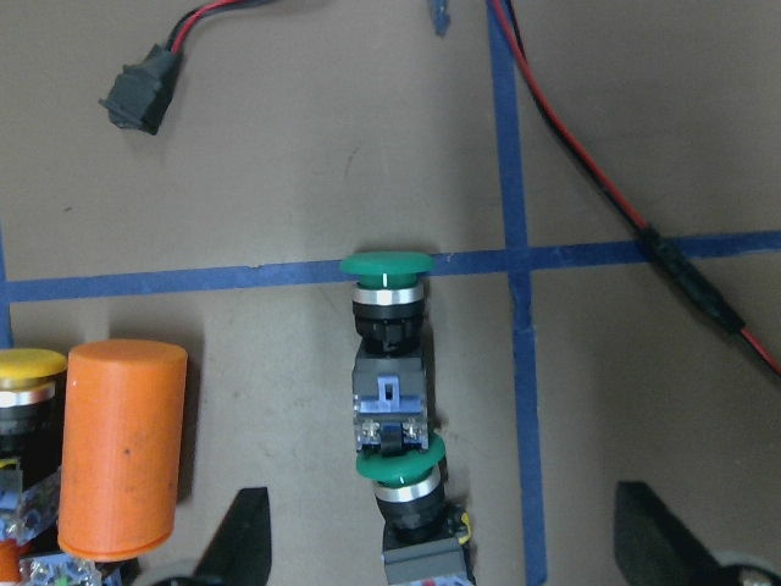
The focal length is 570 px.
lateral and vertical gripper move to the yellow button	left by 173 mm, up by 19 mm
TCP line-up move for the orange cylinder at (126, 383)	left by 117 mm, up by 16 mm
